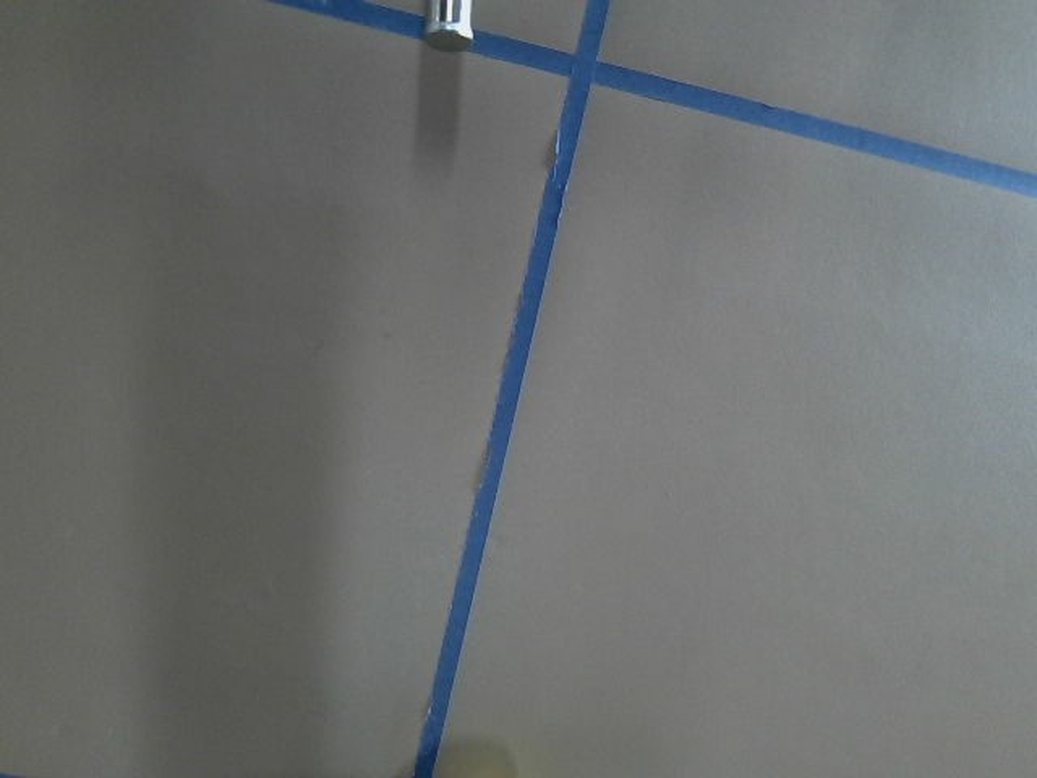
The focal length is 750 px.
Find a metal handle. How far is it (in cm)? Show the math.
Position in the image: (448, 28)
Edge pixels: (426, 25), (470, 25)
Size in the image = 470 - 426 = 44 px
Real size ~ 1.6 cm
Distance = focal length * real size / size in the image = 750 * 1.6 / 44 = 27.3 cm
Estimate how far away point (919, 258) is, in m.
0.365
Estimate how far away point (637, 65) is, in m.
0.342
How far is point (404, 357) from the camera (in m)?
0.353
